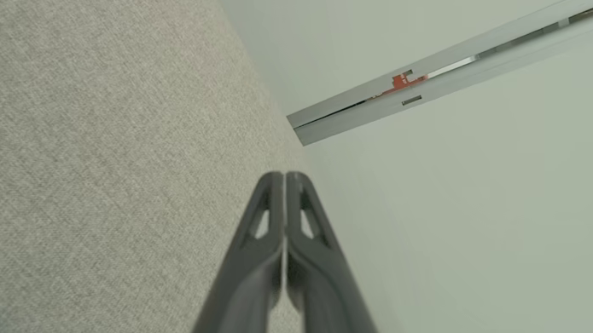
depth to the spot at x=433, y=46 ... 27.7 inches
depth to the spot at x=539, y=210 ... 33.6 inches
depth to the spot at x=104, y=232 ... 7.3 inches
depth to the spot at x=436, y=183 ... 33.4 inches
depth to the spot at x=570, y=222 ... 33.8 inches
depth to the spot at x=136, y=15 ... 10.1 inches
